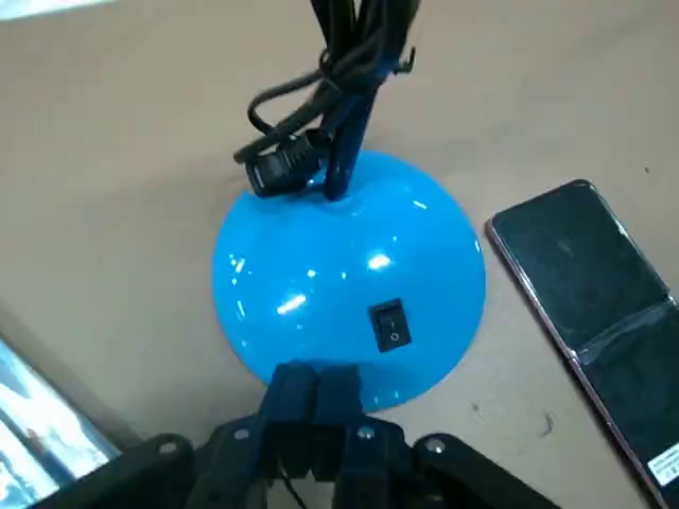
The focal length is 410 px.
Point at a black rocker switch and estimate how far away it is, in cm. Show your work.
Location: (390, 322)
Endpoints: (384, 303), (396, 348)
Size in the image = sqrt((396 - 384)**2 + (348 - 303)**2) = 47 px
Actual size ~ 2.1 cm
Depth = focal length * actual size / size in the image = 410 * 2.1 / 47 = 18.3 cm
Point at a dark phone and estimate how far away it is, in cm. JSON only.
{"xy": [594, 286], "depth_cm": 22.0}
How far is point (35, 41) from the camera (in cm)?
24.7
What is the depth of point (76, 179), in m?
0.219
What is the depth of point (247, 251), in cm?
20.4
